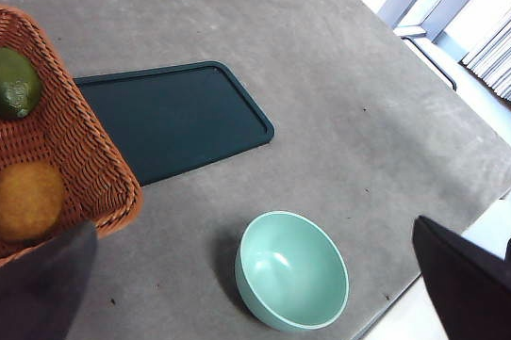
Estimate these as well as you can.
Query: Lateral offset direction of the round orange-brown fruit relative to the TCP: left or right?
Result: left
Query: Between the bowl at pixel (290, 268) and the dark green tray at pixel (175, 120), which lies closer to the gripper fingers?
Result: the bowl
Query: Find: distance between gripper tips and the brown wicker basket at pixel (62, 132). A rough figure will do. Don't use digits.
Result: fifteen inches
